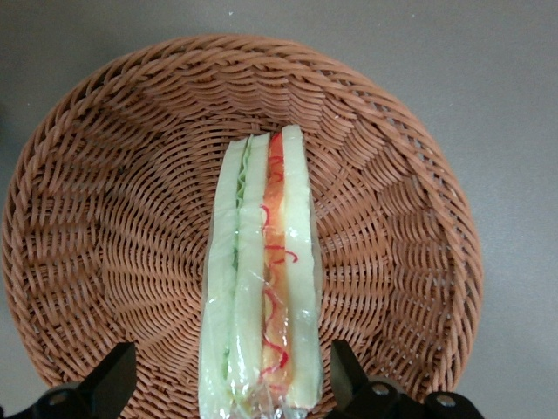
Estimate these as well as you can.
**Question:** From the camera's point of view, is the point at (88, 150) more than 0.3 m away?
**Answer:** no

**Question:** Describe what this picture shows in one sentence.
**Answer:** A sandwich in clear plastic wrap lies in a round brown woven basket on a grey surface, with two black gripper fingers at the bottom edge.

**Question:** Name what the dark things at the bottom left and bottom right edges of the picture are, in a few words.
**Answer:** Black gripper fingers

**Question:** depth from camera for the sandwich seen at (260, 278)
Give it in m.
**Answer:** 0.142 m

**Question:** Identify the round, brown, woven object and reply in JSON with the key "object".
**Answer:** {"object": "wicker basket"}

